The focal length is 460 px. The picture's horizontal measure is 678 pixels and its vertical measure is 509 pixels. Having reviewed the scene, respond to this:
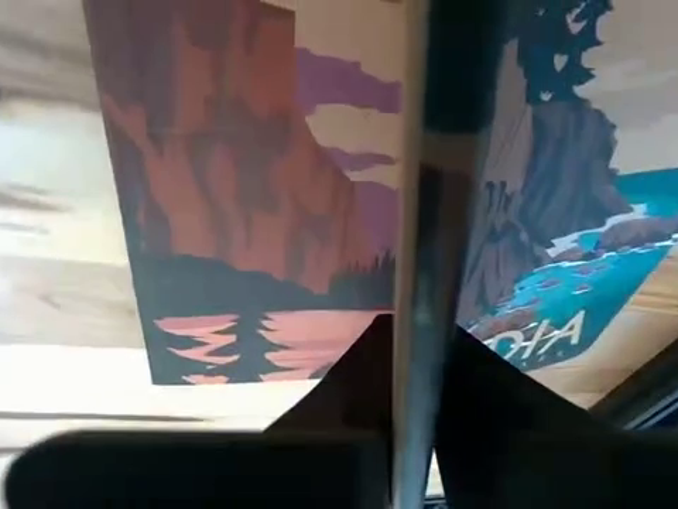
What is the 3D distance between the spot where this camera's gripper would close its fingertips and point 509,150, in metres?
0.058

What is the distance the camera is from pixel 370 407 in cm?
6.2

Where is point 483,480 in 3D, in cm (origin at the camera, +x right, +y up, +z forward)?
(2.0, -3.2, 6.3)

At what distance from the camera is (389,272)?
0.498 feet

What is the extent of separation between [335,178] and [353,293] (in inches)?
1.85

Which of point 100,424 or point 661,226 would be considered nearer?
point 661,226

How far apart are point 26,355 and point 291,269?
0.103 m

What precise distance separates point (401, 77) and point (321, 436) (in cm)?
9.3

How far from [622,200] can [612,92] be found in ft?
0.137

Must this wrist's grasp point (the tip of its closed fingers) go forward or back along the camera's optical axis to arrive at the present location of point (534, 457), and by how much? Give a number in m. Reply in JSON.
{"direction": "back", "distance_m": 0.060}

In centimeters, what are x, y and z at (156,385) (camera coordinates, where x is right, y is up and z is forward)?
(-7.4, -5.3, 19.1)

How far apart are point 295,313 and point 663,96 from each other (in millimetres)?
130

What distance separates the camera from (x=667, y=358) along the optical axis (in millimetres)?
222

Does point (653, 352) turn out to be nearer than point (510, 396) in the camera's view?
No

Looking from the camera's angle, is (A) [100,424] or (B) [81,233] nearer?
(B) [81,233]

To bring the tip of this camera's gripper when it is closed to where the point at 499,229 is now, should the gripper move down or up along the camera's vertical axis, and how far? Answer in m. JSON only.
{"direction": "up", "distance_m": 0.027}

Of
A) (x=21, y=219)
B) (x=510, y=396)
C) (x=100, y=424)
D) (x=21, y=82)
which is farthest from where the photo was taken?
(x=100, y=424)

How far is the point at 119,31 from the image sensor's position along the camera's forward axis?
0.320 feet

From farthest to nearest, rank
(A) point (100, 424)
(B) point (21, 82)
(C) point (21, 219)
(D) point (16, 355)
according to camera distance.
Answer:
(A) point (100, 424) > (D) point (16, 355) > (C) point (21, 219) > (B) point (21, 82)

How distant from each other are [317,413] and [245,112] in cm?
7.7

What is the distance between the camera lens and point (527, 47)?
4.21 inches

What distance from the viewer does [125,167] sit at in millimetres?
120

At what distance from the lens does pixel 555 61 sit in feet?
0.361

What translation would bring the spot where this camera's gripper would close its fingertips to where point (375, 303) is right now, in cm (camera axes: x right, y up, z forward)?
(-0.6, 0.2, 5.4)

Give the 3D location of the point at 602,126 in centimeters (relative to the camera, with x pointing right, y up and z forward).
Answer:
(7.5, 3.6, 12.5)

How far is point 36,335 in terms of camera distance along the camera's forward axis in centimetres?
16.3

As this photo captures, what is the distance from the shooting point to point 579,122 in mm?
123
